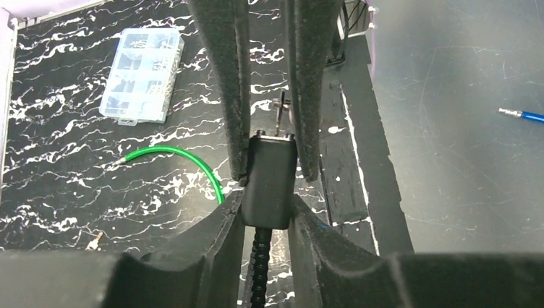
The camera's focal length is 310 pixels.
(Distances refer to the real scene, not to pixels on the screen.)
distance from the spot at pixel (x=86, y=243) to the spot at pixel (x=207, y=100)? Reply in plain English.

The spot at pixel (x=86, y=243) and the spot at pixel (x=207, y=100) are 37.2 centimetres apart.

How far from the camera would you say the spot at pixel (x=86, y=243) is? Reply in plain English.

The z-distance from the camera to the spot at pixel (x=86, y=243) is 60.7 centimetres.

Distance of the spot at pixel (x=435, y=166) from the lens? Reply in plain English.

The camera sees the spot at pixel (x=435, y=166) at a depth of 51.8 centimetres.

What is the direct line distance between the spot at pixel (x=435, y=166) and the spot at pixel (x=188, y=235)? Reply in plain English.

The segment joining the spot at pixel (x=435, y=166) and the spot at pixel (x=188, y=235) has a length of 51.9 centimetres.

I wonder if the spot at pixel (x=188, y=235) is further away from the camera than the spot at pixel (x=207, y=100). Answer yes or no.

no

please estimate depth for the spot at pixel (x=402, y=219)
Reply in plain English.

The camera sees the spot at pixel (x=402, y=219) at a depth of 50.5 centimetres.

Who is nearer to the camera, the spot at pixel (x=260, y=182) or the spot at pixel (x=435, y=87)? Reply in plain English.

When the spot at pixel (x=260, y=182) and the spot at pixel (x=435, y=87) are compared by distance to the camera, the closer is the spot at pixel (x=260, y=182).

